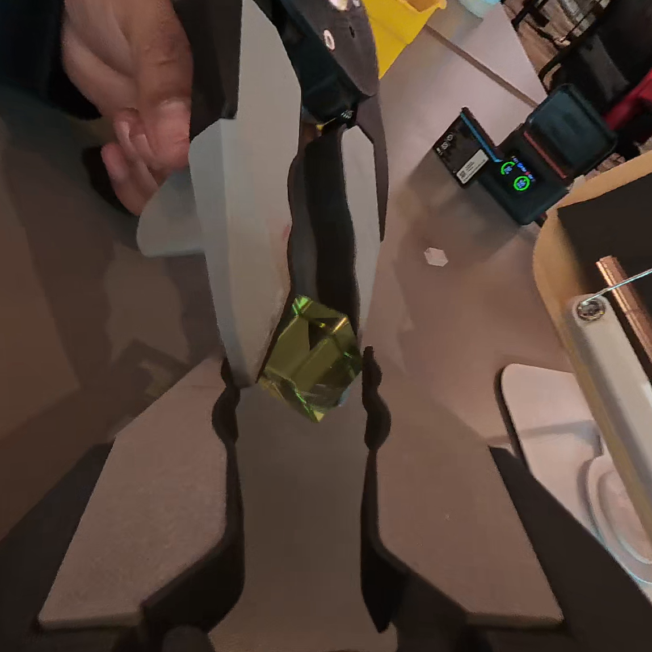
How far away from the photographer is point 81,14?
0.582ft

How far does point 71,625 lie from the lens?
0.054 m

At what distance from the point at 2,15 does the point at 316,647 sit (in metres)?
0.270

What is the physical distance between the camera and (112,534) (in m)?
0.067

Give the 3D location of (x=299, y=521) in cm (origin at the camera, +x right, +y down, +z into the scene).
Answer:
(-1.2, 8.6, 18.4)

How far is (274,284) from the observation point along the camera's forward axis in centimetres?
11.9

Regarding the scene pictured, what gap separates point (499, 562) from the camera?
67mm

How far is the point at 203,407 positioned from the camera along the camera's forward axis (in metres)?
0.101

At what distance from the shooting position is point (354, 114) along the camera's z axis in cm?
18.3

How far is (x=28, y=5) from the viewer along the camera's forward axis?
18.7cm

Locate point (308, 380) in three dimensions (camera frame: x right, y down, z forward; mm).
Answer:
(-5, 16, 121)

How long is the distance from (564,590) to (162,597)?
5.8cm

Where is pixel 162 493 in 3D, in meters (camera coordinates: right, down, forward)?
(-0.030, 0.031, 0.076)

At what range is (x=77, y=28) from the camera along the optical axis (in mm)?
182
